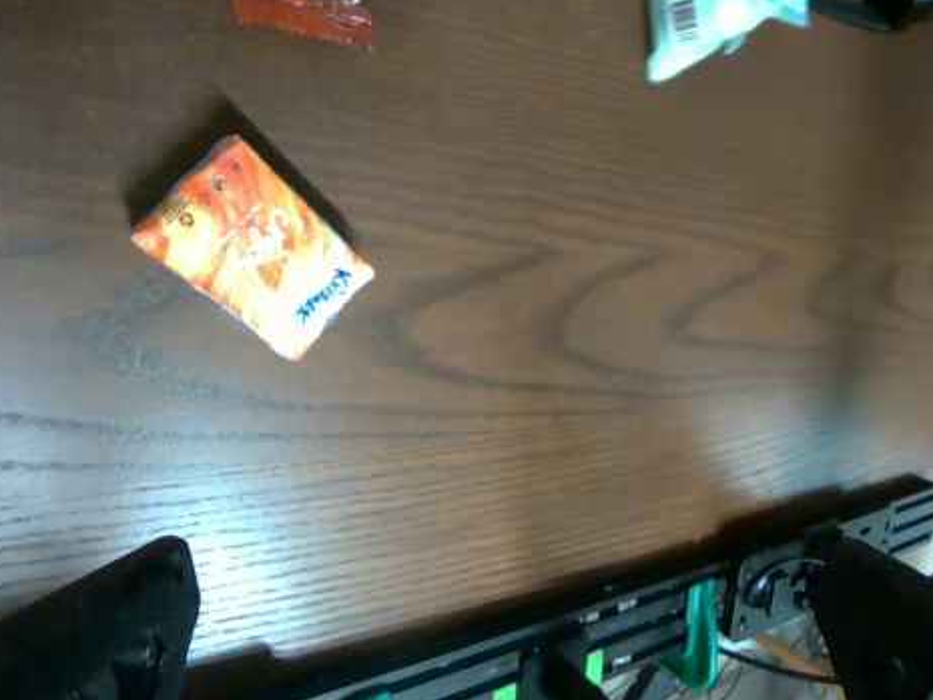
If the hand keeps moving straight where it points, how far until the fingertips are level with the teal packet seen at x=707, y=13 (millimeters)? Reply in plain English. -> For the fingertips to be even with the teal packet seen at x=707, y=13, the arm must advance 319 millimeters.
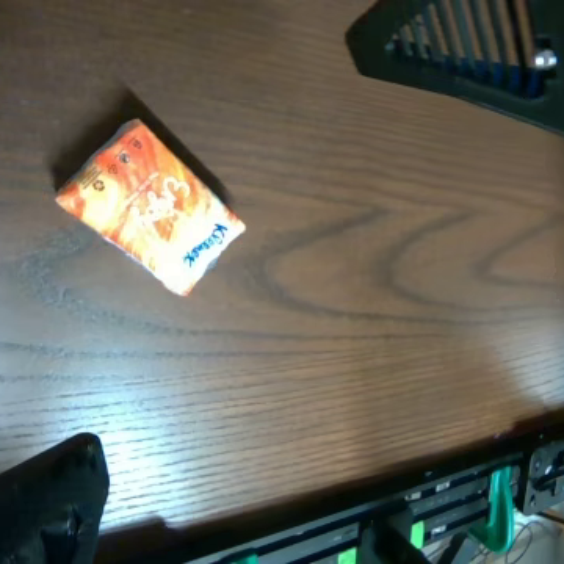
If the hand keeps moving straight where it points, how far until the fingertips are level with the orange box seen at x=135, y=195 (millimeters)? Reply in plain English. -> For the fingertips to be even with the orange box seen at x=135, y=195, the arm must advance 156 millimeters.
